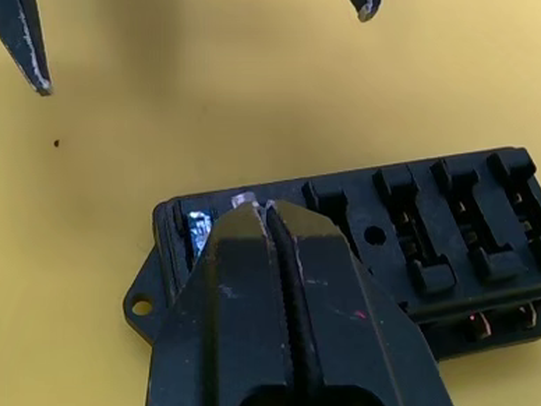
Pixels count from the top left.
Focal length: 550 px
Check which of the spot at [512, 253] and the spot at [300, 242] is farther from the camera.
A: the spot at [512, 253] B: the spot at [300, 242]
A
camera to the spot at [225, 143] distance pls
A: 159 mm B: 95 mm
A
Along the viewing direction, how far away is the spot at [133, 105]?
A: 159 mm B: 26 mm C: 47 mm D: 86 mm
A
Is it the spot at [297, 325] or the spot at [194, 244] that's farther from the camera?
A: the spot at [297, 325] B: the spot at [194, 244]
B
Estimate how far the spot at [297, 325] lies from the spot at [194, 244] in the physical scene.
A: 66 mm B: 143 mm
A
